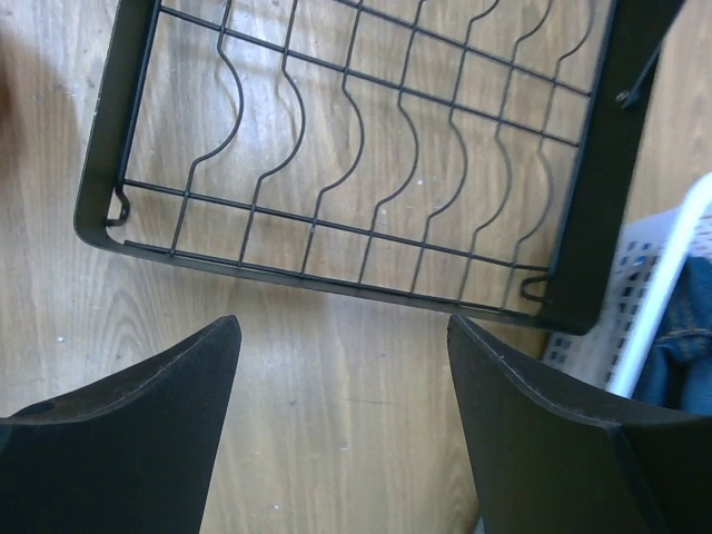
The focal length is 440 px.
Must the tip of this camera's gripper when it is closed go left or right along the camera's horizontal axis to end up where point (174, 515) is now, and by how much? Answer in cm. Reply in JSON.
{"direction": "left", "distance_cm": 3.6}

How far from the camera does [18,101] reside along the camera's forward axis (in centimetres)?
22.6

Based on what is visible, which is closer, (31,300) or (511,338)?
(31,300)

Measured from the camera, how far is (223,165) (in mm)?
259

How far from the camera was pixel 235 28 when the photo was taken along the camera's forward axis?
25.3 centimetres

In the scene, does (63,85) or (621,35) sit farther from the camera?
(621,35)

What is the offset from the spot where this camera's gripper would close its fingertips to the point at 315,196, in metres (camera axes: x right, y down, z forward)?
(-0.022, -0.066, 0.128)

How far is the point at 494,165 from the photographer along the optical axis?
31.2 centimetres

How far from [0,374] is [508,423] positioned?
270 millimetres

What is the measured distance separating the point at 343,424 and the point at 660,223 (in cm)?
24.0

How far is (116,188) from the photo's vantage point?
239mm

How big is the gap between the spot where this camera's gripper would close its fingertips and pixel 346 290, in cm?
13.0

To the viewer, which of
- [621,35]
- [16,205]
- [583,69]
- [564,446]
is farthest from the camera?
[583,69]

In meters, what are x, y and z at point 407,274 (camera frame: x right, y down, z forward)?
(0.033, 0.003, 0.301)

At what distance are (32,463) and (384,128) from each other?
26.5 centimetres

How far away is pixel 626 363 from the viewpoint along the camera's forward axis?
229 millimetres

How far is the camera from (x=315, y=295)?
0.282 meters

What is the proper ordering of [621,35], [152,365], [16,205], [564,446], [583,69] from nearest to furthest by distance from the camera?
[564,446] < [152,365] < [16,205] < [621,35] < [583,69]

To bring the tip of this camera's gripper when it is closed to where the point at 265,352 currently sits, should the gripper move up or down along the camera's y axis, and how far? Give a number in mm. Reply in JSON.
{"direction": "down", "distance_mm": 33}

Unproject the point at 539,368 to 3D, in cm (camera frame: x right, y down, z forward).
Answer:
(3.9, 2.2, 9.5)

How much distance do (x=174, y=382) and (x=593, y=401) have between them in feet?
0.281

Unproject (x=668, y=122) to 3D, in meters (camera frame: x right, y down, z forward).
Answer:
(0.255, -0.121, 0.355)

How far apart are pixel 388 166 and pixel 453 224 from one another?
2.45 inches

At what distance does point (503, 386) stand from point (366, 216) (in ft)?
0.675

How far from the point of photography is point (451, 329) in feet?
0.480

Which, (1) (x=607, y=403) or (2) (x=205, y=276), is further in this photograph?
(2) (x=205, y=276)

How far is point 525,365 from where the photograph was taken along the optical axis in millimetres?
97
